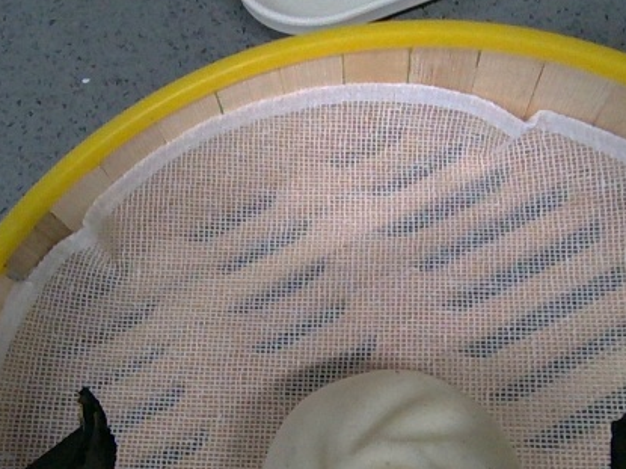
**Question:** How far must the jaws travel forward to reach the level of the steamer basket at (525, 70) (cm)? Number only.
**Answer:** 8.3

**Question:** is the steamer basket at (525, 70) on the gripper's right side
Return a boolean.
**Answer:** True

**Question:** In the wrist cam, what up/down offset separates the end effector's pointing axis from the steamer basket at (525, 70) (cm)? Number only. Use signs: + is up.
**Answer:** 4.7

